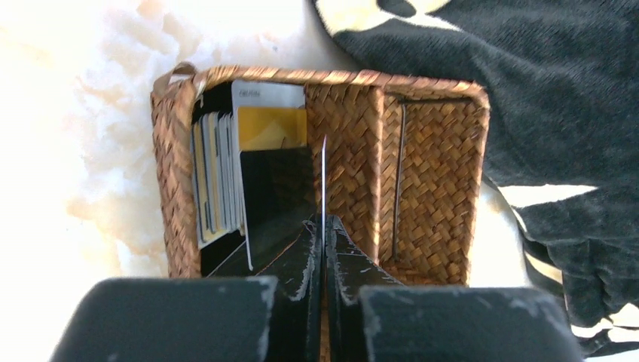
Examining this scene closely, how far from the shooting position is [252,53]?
201 millimetres

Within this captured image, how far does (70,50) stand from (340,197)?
0.156m

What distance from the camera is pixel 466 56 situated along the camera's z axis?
0.194m

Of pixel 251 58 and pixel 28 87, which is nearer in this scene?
pixel 28 87

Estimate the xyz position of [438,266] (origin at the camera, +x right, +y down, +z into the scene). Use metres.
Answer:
(0.091, 0.069, 0.260)

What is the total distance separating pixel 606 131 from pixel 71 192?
315 mm

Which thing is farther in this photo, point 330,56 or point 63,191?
point 330,56

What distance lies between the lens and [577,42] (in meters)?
0.191

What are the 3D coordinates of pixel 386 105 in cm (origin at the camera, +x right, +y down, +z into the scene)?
(5.1, -6.1, 26.5)

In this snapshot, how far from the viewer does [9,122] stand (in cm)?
14.6

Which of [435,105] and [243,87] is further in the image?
[435,105]

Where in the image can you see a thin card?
[324, 177]

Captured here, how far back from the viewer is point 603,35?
18.8cm

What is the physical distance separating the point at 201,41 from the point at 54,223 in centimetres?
12.2

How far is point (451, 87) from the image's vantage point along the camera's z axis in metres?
0.190

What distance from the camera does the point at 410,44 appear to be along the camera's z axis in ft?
0.651

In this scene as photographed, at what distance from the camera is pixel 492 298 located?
0.106ft

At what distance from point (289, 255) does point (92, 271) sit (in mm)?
140
